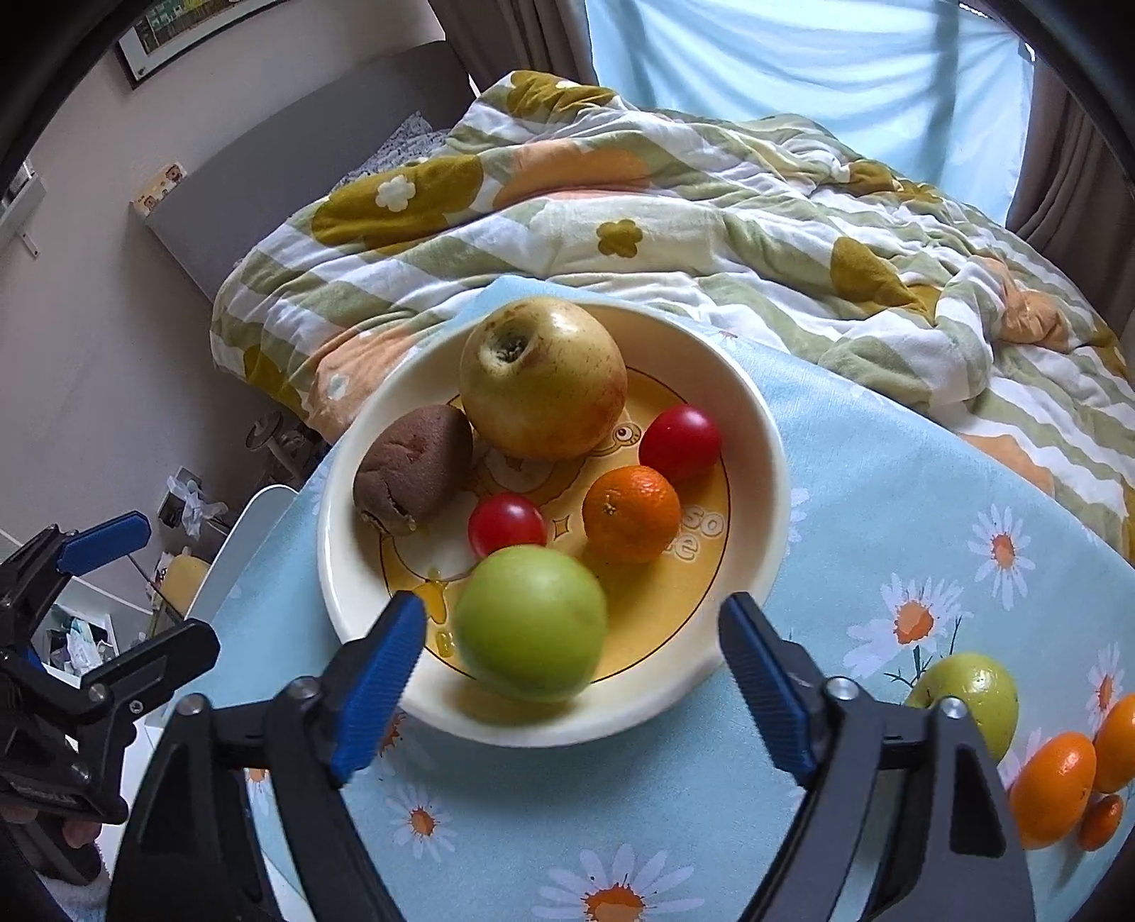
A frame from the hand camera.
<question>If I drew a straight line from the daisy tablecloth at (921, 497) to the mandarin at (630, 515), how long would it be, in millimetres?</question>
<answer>149 millimetres</answer>
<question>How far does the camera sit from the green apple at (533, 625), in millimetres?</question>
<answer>115 millimetres</answer>
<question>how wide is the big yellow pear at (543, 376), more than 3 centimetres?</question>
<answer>yes</answer>
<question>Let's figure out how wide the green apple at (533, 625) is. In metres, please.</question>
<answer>0.046 metres</answer>
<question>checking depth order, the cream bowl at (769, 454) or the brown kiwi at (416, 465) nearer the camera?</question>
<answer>the cream bowl</answer>
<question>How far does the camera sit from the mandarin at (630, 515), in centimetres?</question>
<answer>15.0 centimetres</answer>
